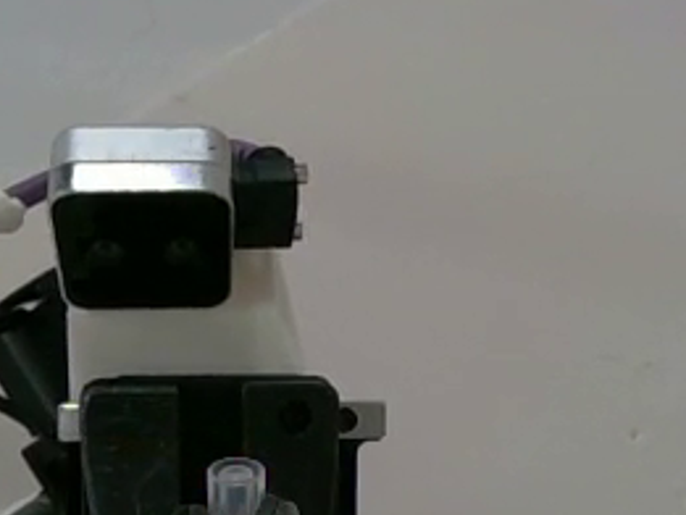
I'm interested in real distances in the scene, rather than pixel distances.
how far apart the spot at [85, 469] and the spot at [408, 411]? 53.3 centimetres.
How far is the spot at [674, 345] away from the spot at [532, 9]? 25.9 centimetres.
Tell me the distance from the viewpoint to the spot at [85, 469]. 23.1 centimetres.
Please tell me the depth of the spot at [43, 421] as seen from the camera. 33.7 centimetres.
